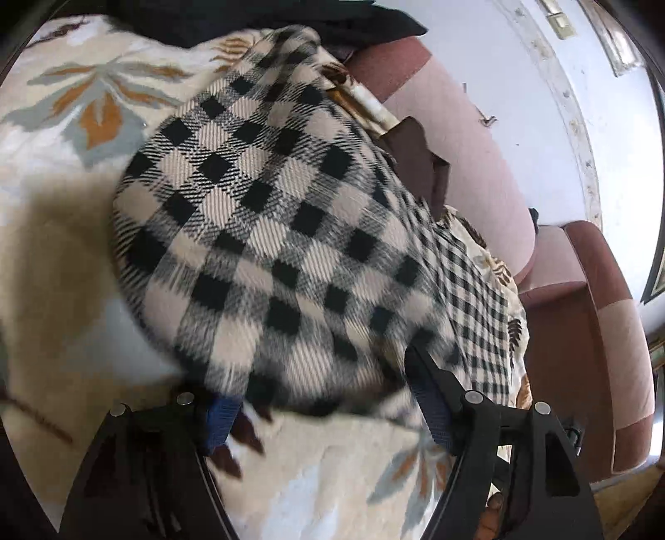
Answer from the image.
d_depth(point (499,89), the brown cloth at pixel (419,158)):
150 millimetres
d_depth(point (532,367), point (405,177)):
358 millimetres
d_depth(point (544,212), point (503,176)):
245 millimetres
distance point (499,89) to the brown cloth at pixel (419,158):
539 millimetres
